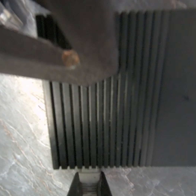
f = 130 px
Before approaching the switch seen at (178,97), how far must I move horizontally and vertically to be lined up? Reply in plain English. Answer: The move is 3.9 cm to the right and 6.7 cm up.
Report the horizontal and vertical correction that brings the gripper in line with the plug seen at (89,177). Reply in plain English. Answer: 0.2 cm to the right and 1.3 cm up in the gripper's own frame.
